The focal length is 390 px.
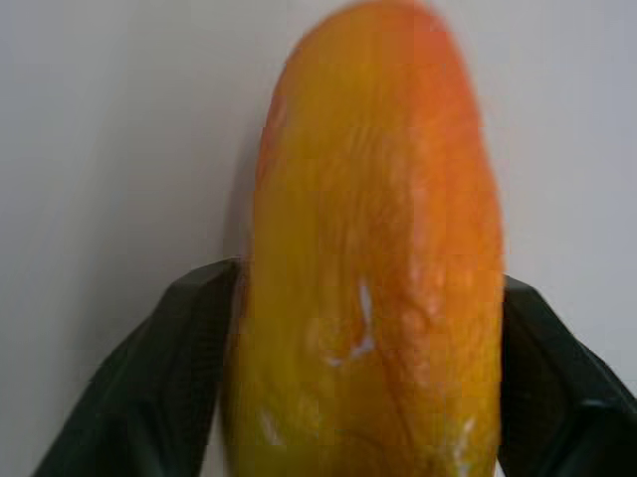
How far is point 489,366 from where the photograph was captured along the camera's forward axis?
0.06 m

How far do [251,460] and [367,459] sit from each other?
0.02m

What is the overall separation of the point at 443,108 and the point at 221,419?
6.6cm

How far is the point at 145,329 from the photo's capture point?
0.211 feet

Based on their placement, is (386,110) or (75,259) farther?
(75,259)

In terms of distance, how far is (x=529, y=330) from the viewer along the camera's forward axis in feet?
0.22

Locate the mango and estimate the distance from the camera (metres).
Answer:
(370, 258), 0.056 metres

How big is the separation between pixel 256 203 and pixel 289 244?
0.01 metres

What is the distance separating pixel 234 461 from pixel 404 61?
7.2cm

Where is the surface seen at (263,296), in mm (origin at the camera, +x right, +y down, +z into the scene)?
(-8, 9, 63)

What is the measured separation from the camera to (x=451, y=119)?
61 mm

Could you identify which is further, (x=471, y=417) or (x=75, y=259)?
(x=75, y=259)

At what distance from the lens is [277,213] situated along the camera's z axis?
0.206 ft

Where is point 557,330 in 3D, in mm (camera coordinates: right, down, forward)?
(41, 16, 65)

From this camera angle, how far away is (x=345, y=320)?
57 mm

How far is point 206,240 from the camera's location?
0.11 meters

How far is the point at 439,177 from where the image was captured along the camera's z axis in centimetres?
5.8
